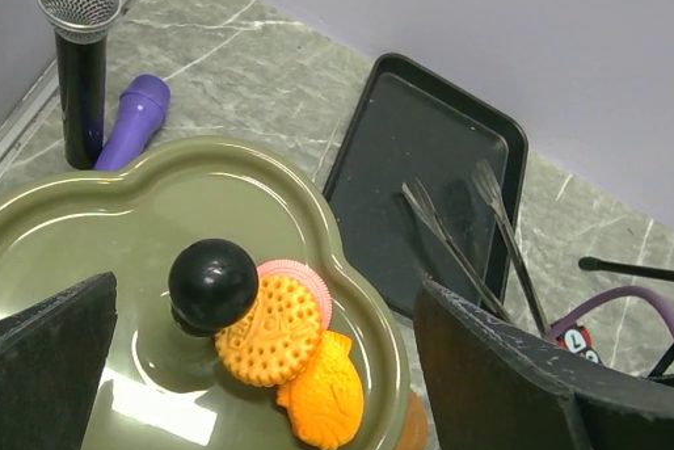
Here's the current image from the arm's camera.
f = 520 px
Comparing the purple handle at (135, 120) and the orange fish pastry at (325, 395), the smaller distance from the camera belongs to the orange fish pastry.
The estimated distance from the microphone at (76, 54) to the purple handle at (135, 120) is 14.6 centimeters.
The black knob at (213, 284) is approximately 2.9 centimeters in width.
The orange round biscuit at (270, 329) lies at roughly 21.4 centimeters from the camera.
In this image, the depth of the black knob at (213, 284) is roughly 16.0 centimeters.
